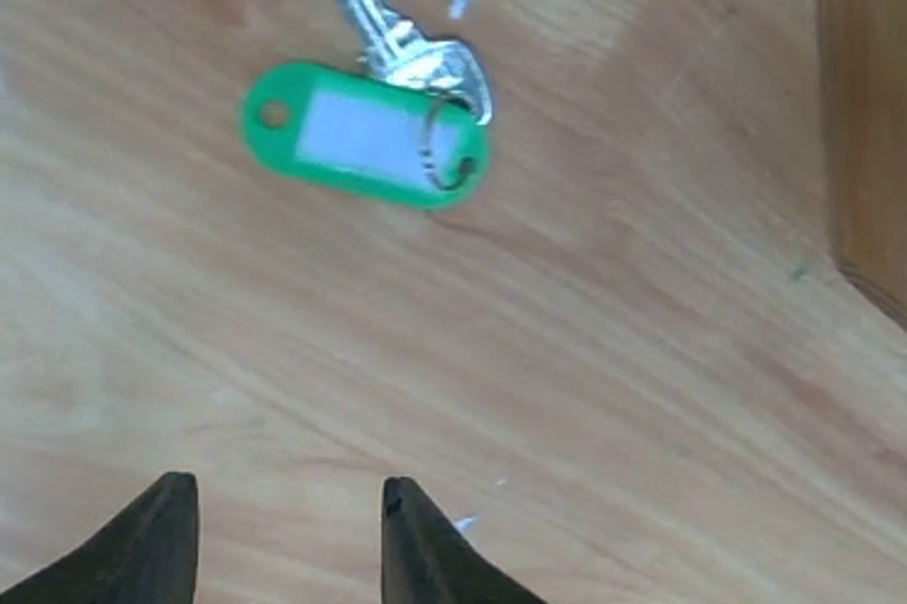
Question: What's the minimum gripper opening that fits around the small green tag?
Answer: around 0.02 meters

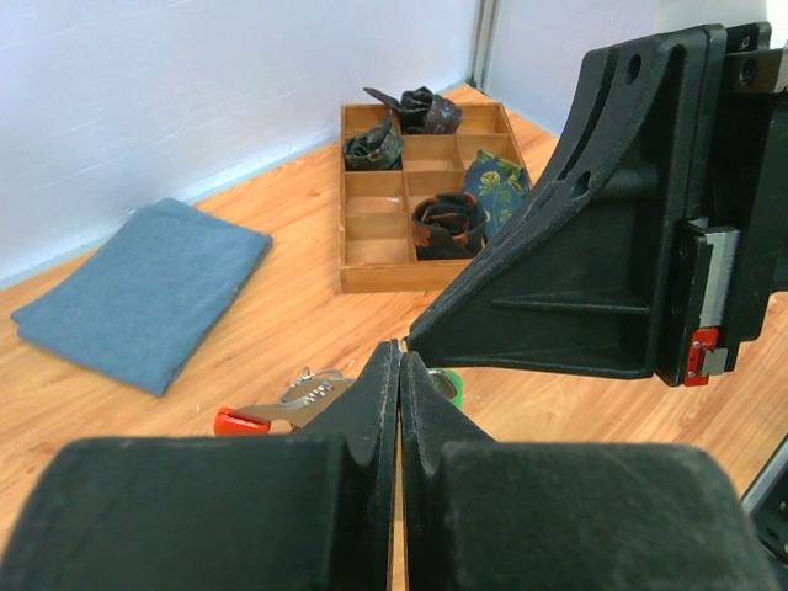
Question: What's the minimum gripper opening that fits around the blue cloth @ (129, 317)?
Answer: around 0.24 meters

